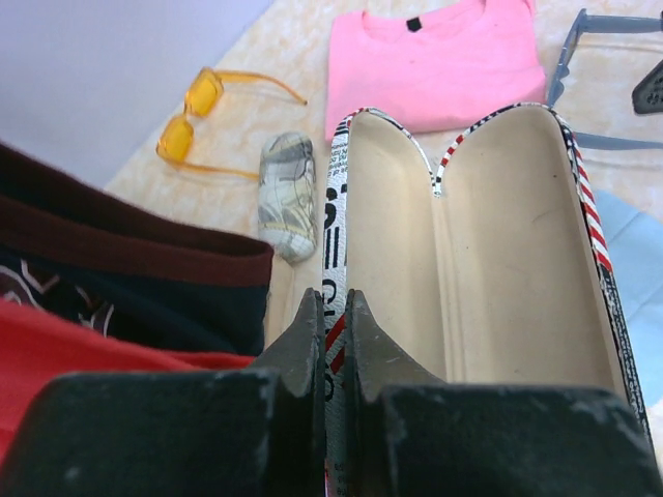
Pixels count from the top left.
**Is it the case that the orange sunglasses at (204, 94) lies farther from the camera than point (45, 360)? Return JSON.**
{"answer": true}

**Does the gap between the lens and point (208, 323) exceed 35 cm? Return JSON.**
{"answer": false}

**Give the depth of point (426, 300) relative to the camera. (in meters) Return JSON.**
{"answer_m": 0.170}

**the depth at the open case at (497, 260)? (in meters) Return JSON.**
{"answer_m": 0.167}

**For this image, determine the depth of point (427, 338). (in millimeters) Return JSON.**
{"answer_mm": 165}

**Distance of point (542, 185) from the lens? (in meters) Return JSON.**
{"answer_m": 0.152}

